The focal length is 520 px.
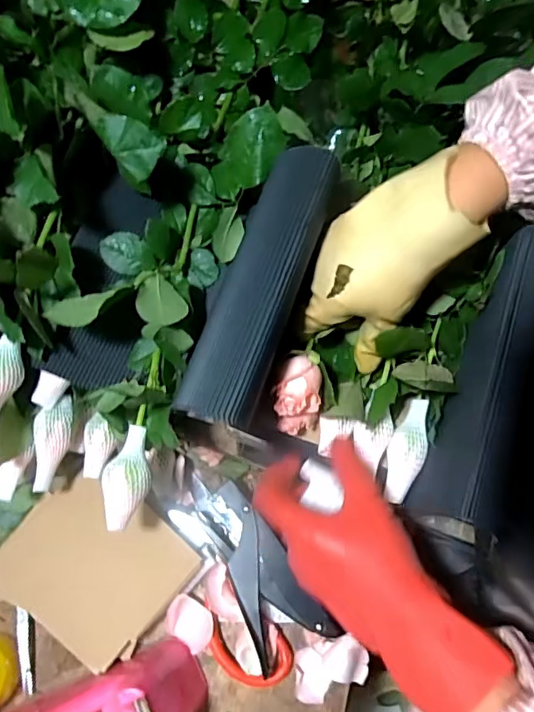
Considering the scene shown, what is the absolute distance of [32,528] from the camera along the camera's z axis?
1.529 feet

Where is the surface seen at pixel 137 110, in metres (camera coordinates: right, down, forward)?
(-0.109, -0.207, 0.436)

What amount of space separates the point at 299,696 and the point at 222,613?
0.293ft

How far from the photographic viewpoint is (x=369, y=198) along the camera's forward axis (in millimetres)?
374

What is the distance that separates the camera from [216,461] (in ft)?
1.58

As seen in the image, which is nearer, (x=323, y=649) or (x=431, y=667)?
(x=431, y=667)

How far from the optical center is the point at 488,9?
0.56m

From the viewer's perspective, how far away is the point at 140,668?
0.41m

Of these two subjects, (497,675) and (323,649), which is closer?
(497,675)

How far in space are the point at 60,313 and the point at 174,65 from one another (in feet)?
0.96

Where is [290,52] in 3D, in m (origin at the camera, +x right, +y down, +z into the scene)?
(0.022, -0.279, 0.476)

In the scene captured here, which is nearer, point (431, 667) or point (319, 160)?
point (431, 667)

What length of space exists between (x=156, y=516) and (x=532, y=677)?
30.0 centimetres

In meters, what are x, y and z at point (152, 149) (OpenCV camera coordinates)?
(-0.086, -0.156, 0.391)

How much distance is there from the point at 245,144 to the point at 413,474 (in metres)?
0.29

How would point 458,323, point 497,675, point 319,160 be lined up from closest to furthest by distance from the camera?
point 497,675, point 319,160, point 458,323

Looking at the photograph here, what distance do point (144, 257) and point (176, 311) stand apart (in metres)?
0.10

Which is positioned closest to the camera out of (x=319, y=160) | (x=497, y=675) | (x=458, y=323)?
(x=497, y=675)

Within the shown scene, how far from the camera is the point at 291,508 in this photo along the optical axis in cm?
36.2

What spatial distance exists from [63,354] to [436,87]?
399mm

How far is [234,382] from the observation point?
32.9cm

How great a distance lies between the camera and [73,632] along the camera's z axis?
0.43m

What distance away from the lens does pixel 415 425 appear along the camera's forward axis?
1.350 feet
